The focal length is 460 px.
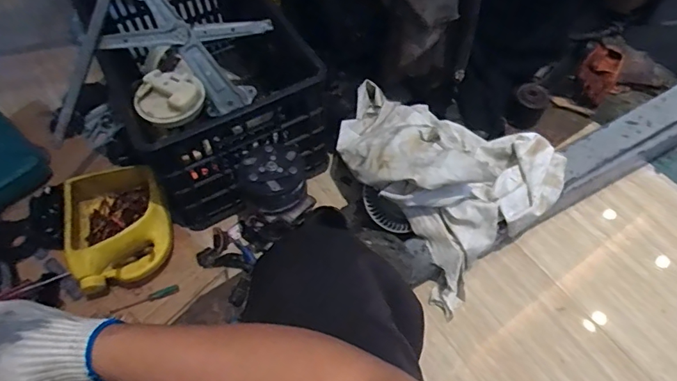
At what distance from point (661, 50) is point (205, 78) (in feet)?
3.631

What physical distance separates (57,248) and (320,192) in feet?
1.690

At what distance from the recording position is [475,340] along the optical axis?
2.736 feet

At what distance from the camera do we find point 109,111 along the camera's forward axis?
3.676 ft

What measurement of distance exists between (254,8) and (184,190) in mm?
464

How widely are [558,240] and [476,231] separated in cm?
26.3

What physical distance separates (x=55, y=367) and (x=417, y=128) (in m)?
0.679

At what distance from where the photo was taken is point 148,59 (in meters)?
1.079

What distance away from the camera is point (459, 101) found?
110.9cm

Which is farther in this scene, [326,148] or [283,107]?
[326,148]

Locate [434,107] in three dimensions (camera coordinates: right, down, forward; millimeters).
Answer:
(234, -201, 1113)

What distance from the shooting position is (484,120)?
1.112 m

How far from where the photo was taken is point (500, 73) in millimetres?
1060

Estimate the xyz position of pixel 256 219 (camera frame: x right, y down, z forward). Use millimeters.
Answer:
(-144, 51, 827)

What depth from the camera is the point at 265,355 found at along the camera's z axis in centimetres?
33.7

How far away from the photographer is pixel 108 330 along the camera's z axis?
36.3 centimetres

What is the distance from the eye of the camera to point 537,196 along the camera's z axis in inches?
33.52

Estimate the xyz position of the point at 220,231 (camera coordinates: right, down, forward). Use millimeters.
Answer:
(-232, 80, 926)

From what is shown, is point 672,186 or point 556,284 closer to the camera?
point 556,284

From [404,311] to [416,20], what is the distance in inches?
22.21

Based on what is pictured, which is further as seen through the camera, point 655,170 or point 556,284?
point 655,170
